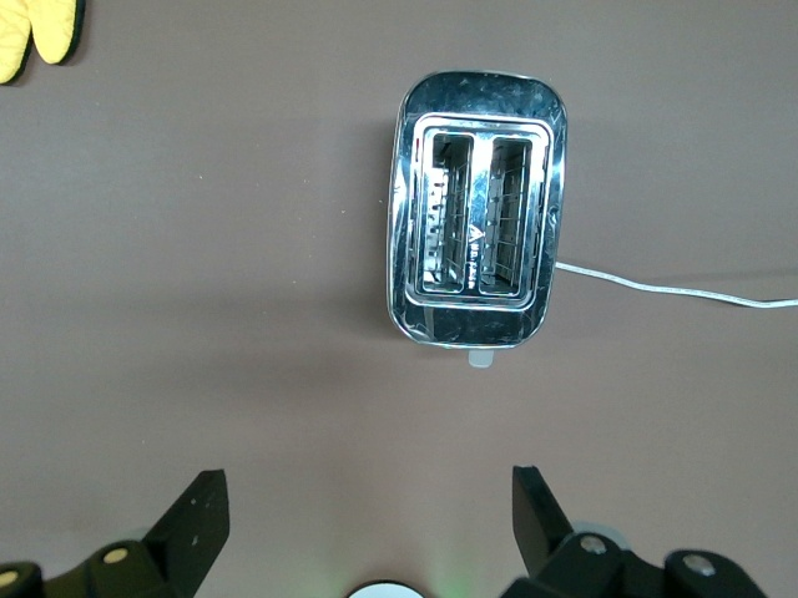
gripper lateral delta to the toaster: 8.2 cm right
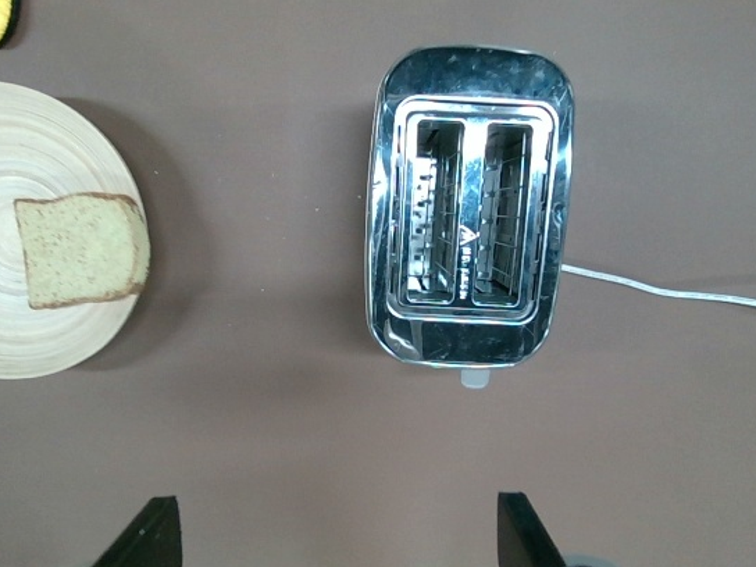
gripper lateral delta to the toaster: 8.8 cm right
